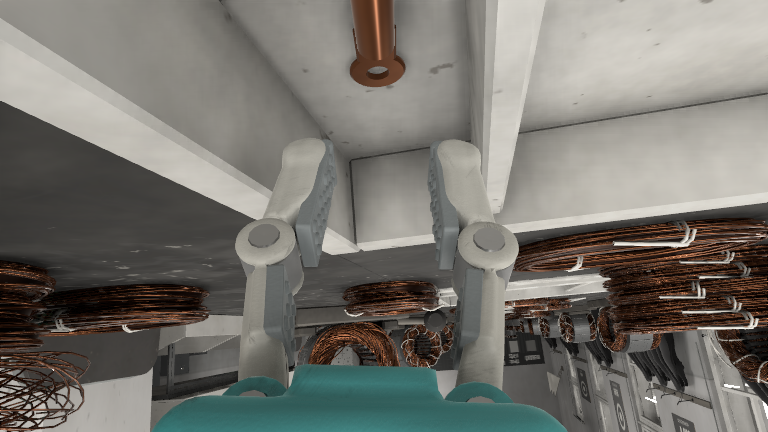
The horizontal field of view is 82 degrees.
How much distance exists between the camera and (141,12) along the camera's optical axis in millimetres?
104

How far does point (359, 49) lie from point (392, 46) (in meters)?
0.012

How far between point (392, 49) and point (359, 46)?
0.040ft

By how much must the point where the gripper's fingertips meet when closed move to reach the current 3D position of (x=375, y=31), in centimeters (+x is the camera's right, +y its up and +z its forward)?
(-0.2, 5.2, 2.5)

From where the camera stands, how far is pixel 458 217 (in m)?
0.103

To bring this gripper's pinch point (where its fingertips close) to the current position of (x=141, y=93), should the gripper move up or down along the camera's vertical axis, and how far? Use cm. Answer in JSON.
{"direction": "up", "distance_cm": 2.0}

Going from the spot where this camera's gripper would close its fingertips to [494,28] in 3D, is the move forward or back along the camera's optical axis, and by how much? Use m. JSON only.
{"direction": "back", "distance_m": 0.025}

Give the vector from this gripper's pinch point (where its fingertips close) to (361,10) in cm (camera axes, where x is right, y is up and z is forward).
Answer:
(-0.6, 5.5, 1.7)

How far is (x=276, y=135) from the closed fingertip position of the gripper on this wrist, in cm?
7.2

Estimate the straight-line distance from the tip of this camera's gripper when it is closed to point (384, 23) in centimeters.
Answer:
5.9

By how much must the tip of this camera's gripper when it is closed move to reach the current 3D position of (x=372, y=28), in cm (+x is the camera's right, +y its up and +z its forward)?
(-0.3, 5.3, 2.4)

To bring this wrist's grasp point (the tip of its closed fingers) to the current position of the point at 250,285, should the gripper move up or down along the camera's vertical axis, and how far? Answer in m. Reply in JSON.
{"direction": "down", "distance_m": 0.022}

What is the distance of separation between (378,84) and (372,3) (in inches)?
2.53

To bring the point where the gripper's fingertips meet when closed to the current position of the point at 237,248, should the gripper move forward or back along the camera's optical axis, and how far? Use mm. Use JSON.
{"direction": "back", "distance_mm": 26}

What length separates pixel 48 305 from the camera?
1.148ft

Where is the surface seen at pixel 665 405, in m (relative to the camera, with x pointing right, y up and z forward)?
(2.746, -1.848, 4.308)

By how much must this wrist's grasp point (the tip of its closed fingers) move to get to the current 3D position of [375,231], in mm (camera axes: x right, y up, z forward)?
(-4, -18, 149)

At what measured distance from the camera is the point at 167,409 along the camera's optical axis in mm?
2180

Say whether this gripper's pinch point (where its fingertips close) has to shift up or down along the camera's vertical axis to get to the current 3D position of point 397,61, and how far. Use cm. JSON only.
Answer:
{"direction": "up", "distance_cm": 5.5}

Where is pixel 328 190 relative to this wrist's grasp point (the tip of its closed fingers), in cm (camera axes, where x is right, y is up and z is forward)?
(-1.4, -0.1, -0.3)
